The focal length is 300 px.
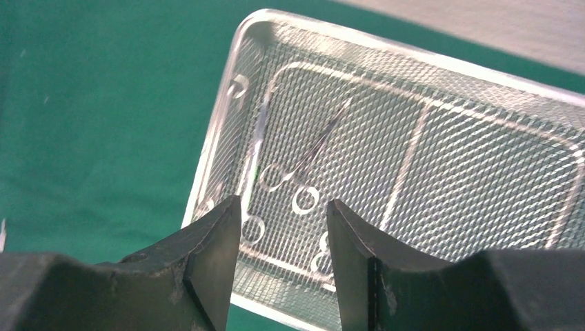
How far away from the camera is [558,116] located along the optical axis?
0.26 metres

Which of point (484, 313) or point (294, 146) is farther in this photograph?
point (294, 146)

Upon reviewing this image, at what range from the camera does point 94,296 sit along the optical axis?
4.2cm

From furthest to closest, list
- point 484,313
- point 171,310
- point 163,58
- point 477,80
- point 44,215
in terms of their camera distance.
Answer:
1. point 44,215
2. point 163,58
3. point 477,80
4. point 171,310
5. point 484,313

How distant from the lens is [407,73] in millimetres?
269

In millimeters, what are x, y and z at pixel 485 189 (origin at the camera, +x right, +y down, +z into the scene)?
(191, 20, 288)

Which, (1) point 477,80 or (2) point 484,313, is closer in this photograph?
(2) point 484,313

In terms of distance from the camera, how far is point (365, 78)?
29.7 centimetres

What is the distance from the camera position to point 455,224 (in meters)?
0.29

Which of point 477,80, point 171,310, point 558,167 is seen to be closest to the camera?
point 171,310

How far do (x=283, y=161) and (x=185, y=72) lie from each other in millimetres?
147

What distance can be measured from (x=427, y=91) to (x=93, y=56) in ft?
1.22

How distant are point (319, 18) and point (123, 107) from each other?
0.794ft

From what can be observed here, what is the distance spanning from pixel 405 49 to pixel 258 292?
0.25 metres

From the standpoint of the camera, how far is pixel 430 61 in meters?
0.23

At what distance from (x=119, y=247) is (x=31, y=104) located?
207 mm

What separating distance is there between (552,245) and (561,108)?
13.3 cm

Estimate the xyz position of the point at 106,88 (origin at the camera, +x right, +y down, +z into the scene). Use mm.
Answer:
(-213, -94, 345)

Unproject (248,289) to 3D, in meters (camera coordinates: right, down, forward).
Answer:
(-0.038, 0.115, 0.282)

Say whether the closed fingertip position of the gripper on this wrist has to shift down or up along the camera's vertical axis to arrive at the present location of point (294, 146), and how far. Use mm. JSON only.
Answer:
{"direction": "up", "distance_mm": 42}

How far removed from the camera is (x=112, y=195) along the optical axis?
1.159ft

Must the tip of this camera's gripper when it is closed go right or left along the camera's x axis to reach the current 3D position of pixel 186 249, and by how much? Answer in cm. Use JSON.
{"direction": "left", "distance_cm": 2.5}

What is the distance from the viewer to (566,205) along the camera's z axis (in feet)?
0.91

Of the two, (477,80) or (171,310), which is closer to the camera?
(171,310)

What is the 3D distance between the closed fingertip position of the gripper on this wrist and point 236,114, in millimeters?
160

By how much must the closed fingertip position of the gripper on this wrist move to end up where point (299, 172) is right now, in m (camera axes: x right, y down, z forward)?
(0.014, -0.014, 0.163)

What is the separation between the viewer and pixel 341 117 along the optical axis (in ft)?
0.99
